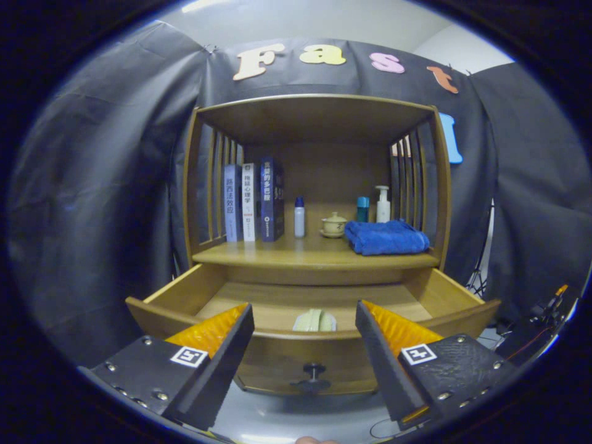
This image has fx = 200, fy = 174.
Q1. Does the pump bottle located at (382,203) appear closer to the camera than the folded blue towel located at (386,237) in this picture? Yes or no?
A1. no

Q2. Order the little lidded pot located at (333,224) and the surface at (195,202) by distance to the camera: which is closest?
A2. That's the surface at (195,202).

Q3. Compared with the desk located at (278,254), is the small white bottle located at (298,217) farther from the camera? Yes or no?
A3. yes

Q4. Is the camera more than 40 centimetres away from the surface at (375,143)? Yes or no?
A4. yes

